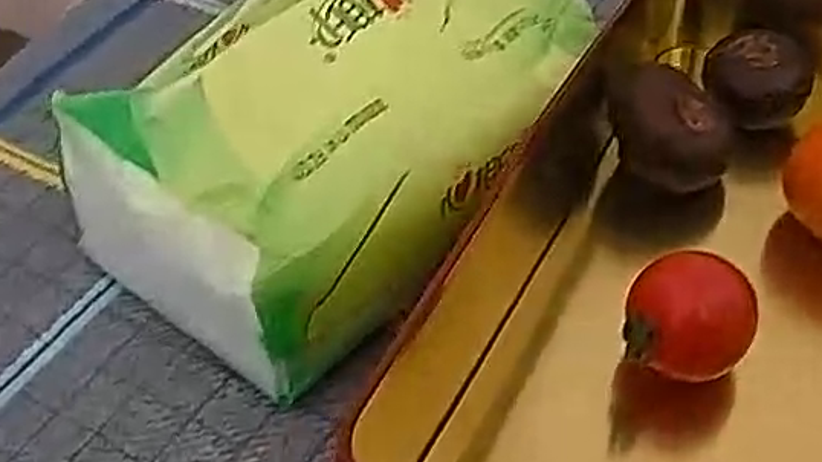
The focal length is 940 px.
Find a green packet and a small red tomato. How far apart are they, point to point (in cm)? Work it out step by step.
Green packet: at (284, 179), depth ~ 20.5 cm
Small red tomato: at (691, 303), depth ~ 20.6 cm
Gap in the image plane ~ 9.5 cm
Depth gap = 20.6 - 20.5 = 0.1 cm
Distance = sqrt(gap in the image plane**2 + depth gap**2) = sqrt(9.5**2 + 0.1**2) = 9.5 cm
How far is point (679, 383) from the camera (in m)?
0.23
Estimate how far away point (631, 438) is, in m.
0.21
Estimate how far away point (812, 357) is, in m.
0.23
